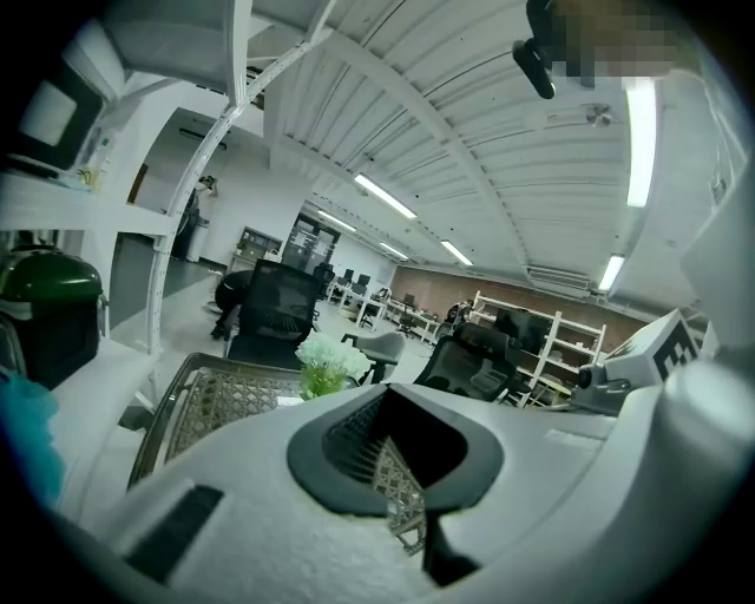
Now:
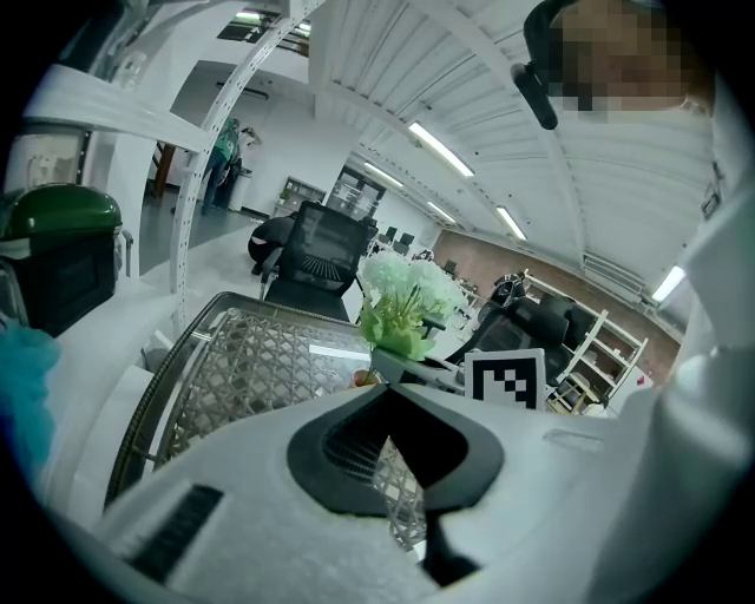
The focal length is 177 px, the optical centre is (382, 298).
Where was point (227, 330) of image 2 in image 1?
[201, 387]
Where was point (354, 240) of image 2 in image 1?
[309, 291]
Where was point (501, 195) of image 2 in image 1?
[444, 230]
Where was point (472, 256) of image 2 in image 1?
[428, 287]
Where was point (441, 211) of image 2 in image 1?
[394, 250]
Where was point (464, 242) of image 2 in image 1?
[418, 275]
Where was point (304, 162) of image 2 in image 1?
[261, 212]
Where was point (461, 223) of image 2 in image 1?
[414, 258]
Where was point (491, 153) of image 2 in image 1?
[429, 195]
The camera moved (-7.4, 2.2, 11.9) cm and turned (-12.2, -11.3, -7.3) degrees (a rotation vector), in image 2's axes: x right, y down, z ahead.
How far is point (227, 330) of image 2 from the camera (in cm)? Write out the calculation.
Same point in image 1: (201, 387)
Lens distortion: too large to triangulate
Depth ≈ 32.0 cm
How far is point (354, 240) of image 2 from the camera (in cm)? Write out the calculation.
Same point in image 1: (309, 291)
Lens distortion: small
Corrected for the turn = (309, 291) rotated by (12.2, 11.3, 7.3) degrees = (349, 247)
Shift in y = 247 − 240 = 7 px, too small to triangulate
Depth ≈ 113.9 cm
